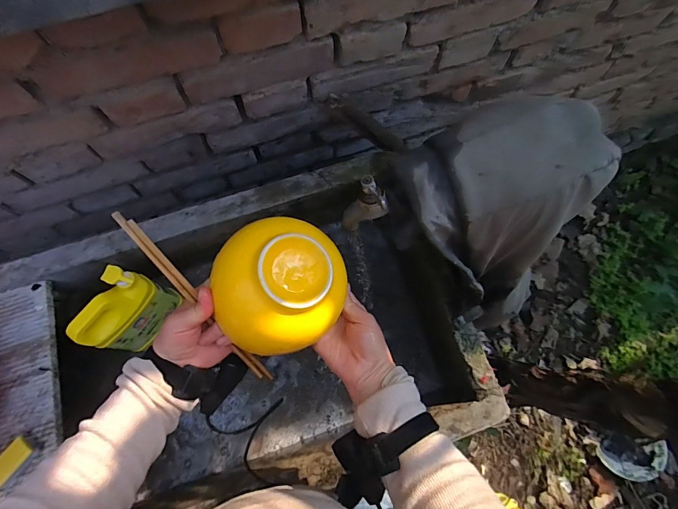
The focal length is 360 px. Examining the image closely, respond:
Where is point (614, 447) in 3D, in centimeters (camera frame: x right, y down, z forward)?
(92.4, 64.7, 120.2)

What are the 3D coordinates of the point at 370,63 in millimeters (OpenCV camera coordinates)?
(55, -329, 617)

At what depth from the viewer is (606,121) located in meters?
1.199

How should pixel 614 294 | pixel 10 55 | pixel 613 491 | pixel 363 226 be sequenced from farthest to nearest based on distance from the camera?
pixel 614 294 → pixel 613 491 → pixel 363 226 → pixel 10 55

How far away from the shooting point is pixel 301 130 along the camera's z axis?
2.354 ft

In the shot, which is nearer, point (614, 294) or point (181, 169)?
point (181, 169)

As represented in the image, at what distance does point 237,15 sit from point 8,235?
645mm

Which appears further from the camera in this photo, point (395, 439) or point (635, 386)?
point (635, 386)

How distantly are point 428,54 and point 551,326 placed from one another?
111.5 cm

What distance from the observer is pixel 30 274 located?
24.96 inches

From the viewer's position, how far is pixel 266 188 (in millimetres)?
682

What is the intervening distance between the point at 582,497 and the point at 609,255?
0.855m

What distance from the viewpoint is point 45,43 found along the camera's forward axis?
42.1 cm

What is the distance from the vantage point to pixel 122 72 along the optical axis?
49.2cm

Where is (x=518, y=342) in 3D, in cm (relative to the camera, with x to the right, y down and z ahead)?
(65.6, 32.0, 130.8)

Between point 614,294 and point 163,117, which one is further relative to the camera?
point 614,294

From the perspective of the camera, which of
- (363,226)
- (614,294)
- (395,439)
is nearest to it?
(395,439)

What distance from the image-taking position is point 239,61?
0.529 m

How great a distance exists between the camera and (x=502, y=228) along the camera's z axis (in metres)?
0.414

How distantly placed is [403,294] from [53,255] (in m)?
0.683

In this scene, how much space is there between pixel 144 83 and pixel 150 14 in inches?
4.29

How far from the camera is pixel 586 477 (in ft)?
3.824

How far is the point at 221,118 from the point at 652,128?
5.322ft
